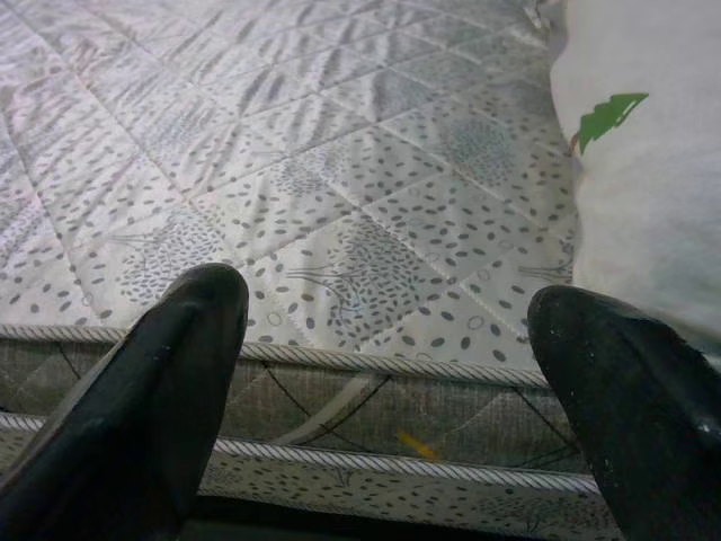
<question>Can you tell if the point at <104, 346> is closer to the camera than the point at <292, 225>?</question>
<answer>Yes.</answer>
<question>How much distance separates the camera from the point at <598, 450>?</question>
<answer>The depth is 75 mm.</answer>
<question>Tell me the depth offset from the point at <703, 371> to the point at <400, 90>.</question>
<answer>Roughly 448 mm farther from the camera.</answer>
<question>Is the point at <608, 224> more distant from the camera than 100 mm?</question>
<answer>Yes.</answer>
<question>Estimate the real-world distance between the point at <292, 225> and the point at <400, 90>.</question>
<answer>247 mm or so.</answer>
